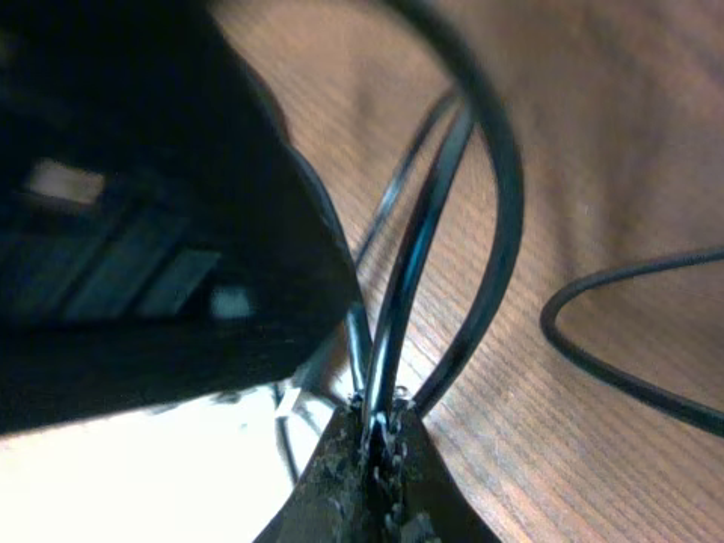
Please compare pixel (115, 515) and pixel (650, 65) and say which is nearer to the camera. -> Pixel (650, 65)
How far is pixel (626, 349) from where the picture was taken? -> 177 millimetres
If I drew a straight line from pixel (115, 515) to pixel (626, 349), how long would it be? -> 228 millimetres
How far away does pixel (668, 210) sit from the point where this was shot? -> 180 millimetres
Camera distance of pixel (266, 41)? -> 233 millimetres
